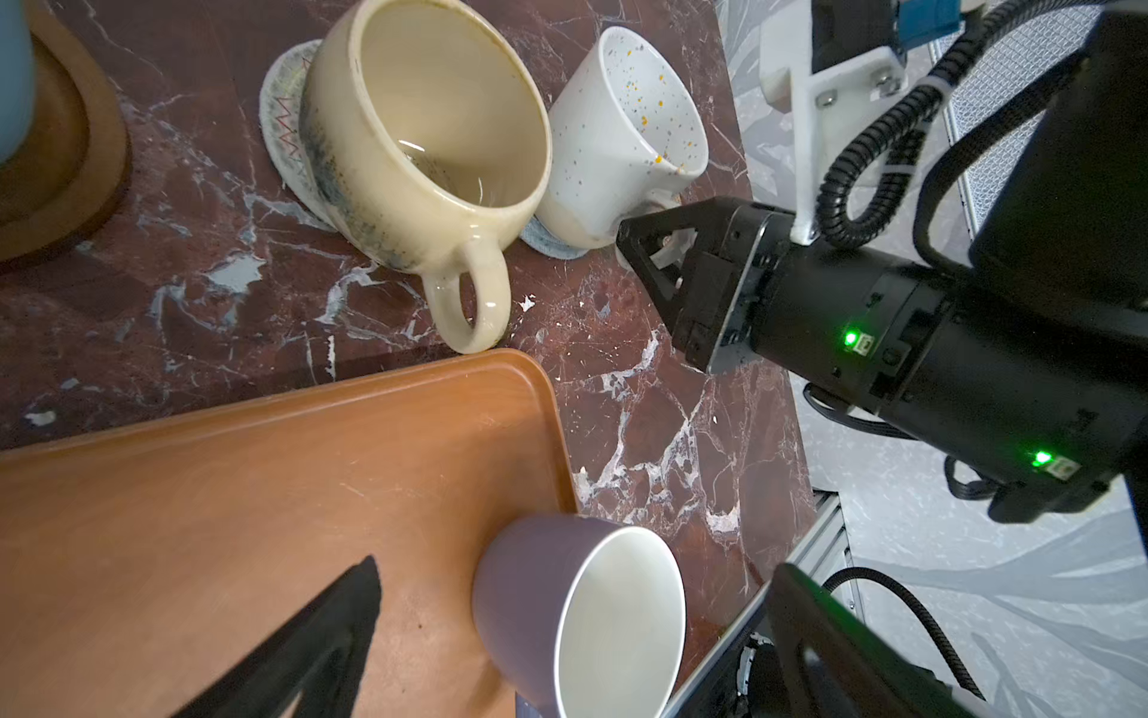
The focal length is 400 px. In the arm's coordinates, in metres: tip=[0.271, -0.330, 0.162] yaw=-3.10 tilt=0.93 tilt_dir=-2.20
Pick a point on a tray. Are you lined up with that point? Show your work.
Tray: pixel (177, 529)
Going straight down, the gripper lands at: (379, 516)
Error right in the picture ≈ -0.075 m
Error up in the picture ≈ 0.002 m
Picture right, in the arm's axes = (cos(yaw), sin(yaw)) = (cos(-3.10), sin(-3.10)) = (-0.999, -0.042)
Picture up, in the arm's axes = (-sin(yaw), cos(yaw)) = (0.042, -0.999)
Move = error right × picture right + error up × picture up = -0.075 × (-0.999, -0.042) + 0.002 × (0.042, -0.999) = (0.075, 0.001) m
Goal = tip + move = (0.271, -0.330) + (0.075, 0.001) = (0.346, -0.329) m
Length of the move = √(0.075² + 0.001²) = 0.075 m
Lined up (within 0.02 m)? 0.075 ≥ 0.02, so no
